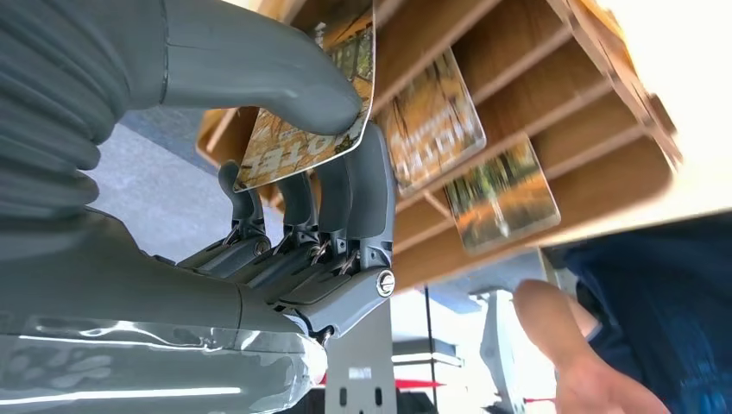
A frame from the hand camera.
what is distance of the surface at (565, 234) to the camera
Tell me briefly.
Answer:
Somewhere near 0.153 metres.
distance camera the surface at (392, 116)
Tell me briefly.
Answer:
Somewhere near 0.155 metres.
